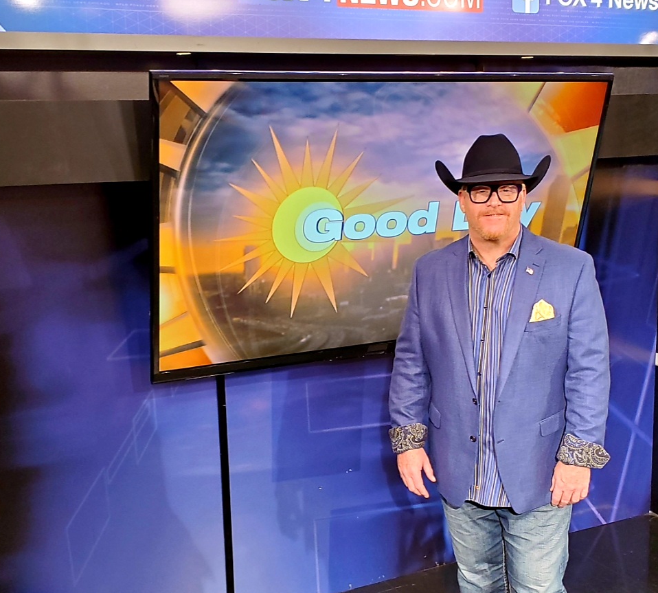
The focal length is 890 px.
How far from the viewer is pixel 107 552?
128 inches

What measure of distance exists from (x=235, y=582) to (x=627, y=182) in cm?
252

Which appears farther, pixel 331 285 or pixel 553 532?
pixel 331 285

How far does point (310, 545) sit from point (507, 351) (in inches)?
62.0

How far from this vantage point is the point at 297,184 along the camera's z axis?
3.04m

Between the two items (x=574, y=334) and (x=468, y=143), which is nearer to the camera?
(x=574, y=334)

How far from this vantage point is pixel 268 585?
3.57 m

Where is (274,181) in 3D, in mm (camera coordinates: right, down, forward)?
(-183, -387, 2998)

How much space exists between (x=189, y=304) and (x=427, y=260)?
33.7 inches

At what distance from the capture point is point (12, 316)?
3.01m

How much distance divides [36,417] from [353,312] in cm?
120

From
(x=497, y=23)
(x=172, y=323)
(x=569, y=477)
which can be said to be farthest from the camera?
(x=497, y=23)

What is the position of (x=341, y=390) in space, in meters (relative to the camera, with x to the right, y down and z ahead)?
(0.05, 0.39, 3.64)

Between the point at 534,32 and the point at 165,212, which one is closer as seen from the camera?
the point at 165,212

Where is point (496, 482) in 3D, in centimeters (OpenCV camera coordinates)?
(48, 53, 250)

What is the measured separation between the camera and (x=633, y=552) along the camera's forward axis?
13.2 feet

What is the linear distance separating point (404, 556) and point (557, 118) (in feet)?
6.41

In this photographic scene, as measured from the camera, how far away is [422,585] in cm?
376

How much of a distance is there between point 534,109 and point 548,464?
141 cm

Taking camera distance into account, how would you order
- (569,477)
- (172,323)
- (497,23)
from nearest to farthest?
(569,477)
(172,323)
(497,23)

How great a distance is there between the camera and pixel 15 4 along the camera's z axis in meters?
2.79

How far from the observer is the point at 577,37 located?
148 inches

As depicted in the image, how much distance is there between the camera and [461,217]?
3.40 meters
